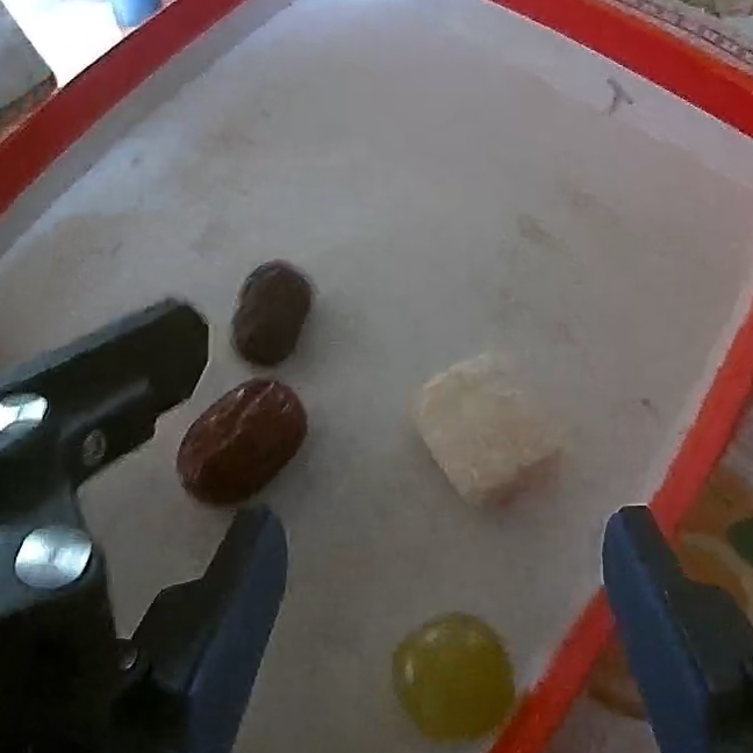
Question: For my lab report, what is the width of the pale chunk near (487, 429)?
A. 4.4 inches
B. 1.0 inches
C. 1.6 inches
D. 2.7 inches
Answer: B

Question: Can you tell me whether the yellow-green fruit near (454, 675) or the pale chunk near (487, 429) is closer to the camera?
A. the pale chunk
B. the yellow-green fruit
Answer: B

